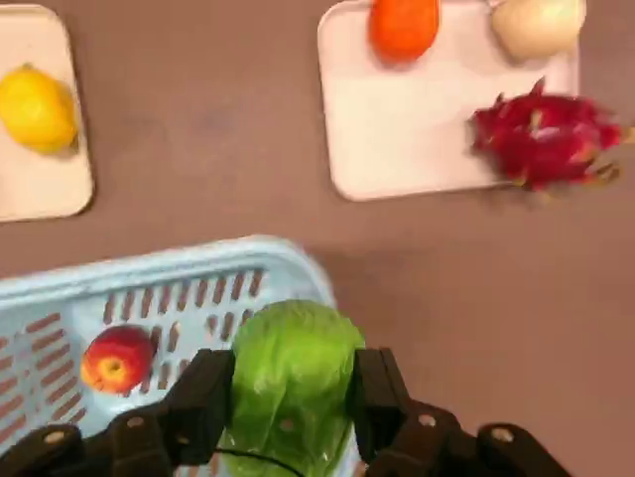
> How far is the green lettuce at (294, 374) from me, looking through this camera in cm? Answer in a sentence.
In this image, the depth of the green lettuce at (294, 374) is roughly 12 centimetres.
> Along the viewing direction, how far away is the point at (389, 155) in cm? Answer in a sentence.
From the viewpoint of this photo, the point at (389, 155) is 46 centimetres away.
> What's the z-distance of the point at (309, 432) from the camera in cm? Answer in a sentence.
The point at (309, 432) lies at roughly 12 centimetres from the camera.
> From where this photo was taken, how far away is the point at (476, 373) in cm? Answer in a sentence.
From the lens, the point at (476, 373) is about 50 centimetres away.
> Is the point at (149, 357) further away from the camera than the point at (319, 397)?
Yep.
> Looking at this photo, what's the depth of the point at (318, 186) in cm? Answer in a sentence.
The camera sees the point at (318, 186) at a depth of 46 centimetres.
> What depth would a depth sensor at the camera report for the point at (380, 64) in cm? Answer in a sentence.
The estimated depth of the point at (380, 64) from the camera is 44 centimetres.
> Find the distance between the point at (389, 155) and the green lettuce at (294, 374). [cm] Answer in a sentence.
distance from the point at (389, 155) to the green lettuce at (294, 374) is roughly 38 centimetres
